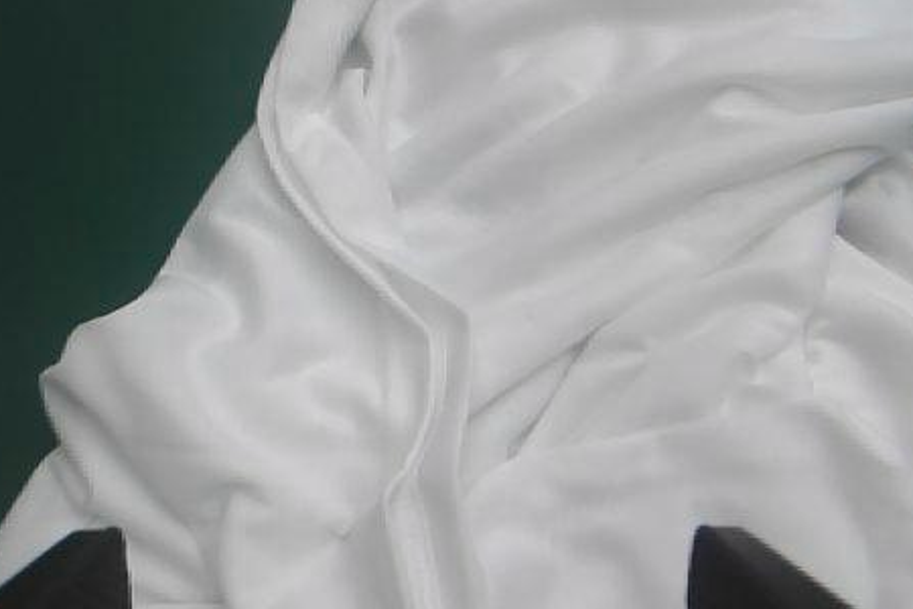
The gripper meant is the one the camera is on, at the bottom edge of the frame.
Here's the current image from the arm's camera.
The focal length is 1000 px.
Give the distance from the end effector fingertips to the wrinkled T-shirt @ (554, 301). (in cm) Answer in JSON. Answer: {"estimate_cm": 21.9}
